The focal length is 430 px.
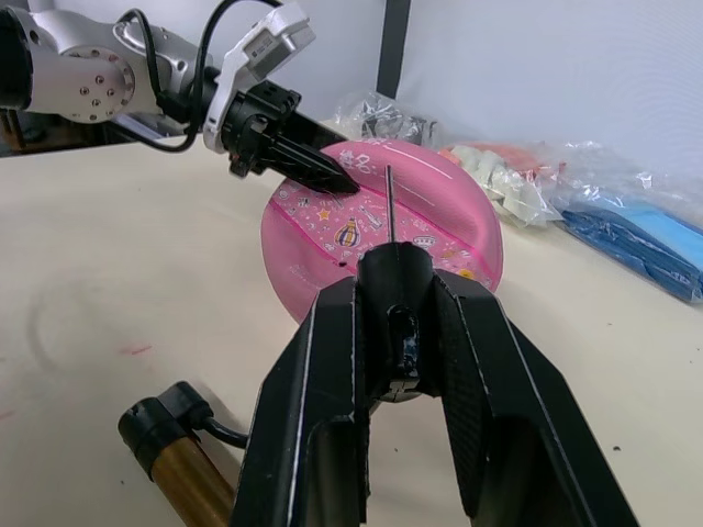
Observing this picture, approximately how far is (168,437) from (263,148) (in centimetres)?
18.7

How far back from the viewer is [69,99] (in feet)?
0.917

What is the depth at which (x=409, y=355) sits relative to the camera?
7.6 centimetres

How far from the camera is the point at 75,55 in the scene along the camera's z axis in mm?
272

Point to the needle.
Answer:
(389, 208)

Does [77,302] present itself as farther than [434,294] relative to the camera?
Yes

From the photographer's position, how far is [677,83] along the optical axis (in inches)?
23.86

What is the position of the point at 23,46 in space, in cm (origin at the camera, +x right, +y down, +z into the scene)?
(-19.6, -12.6, 25.3)

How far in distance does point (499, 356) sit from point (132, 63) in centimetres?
32.7

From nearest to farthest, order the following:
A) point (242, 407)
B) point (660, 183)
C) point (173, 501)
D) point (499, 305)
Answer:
1. point (499, 305)
2. point (173, 501)
3. point (242, 407)
4. point (660, 183)

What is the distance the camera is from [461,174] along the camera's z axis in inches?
10.94

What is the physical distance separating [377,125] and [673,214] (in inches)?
17.80

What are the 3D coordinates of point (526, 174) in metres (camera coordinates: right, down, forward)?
(0.229, -0.111, 0.561)

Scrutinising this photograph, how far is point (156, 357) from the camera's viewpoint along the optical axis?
12.16 inches

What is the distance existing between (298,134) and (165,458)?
8.83 inches

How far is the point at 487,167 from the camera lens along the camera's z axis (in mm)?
568

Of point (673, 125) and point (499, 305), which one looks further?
point (673, 125)

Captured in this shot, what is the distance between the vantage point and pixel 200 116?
0.303 m
